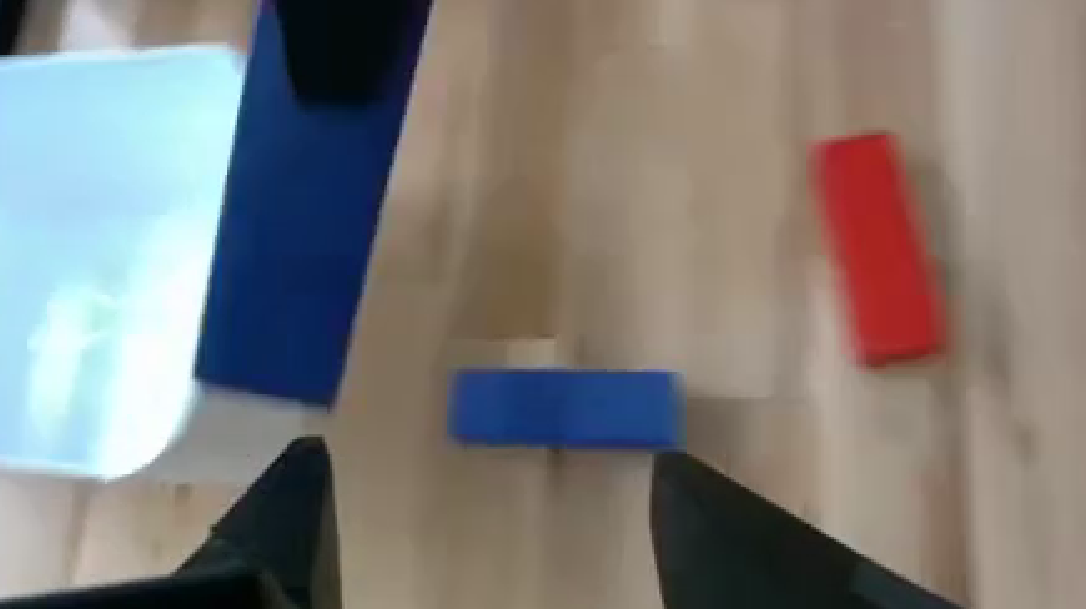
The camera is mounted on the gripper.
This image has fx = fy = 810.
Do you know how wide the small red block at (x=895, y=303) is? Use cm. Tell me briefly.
I'd say 2.6cm.
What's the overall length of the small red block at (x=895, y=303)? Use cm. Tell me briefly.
I'd guess 7.6cm.
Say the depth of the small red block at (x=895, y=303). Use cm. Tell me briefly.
Roughly 25.0cm from the viewpoint.
